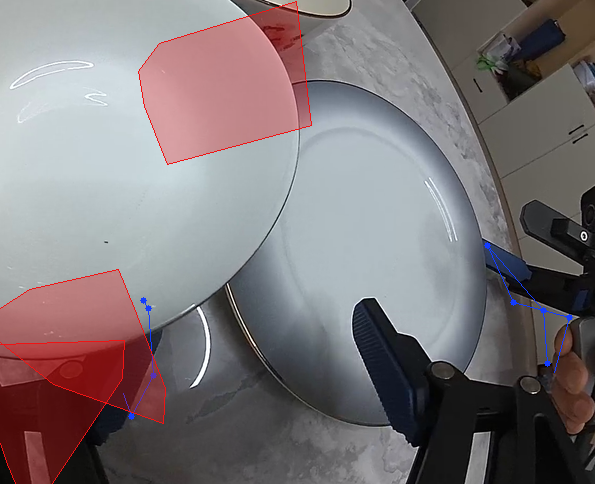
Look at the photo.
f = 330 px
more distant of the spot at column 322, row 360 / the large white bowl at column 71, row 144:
The spot at column 322, row 360
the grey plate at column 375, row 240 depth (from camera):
0.199 m
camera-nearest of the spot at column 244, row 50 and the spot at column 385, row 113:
The spot at column 244, row 50
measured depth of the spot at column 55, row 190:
0.110 m
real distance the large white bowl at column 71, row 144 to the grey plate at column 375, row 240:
0.174 m
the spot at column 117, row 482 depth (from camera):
0.099 m
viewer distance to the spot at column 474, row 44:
2.009 m
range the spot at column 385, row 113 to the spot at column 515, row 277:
0.170 m
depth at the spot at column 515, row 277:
0.228 m
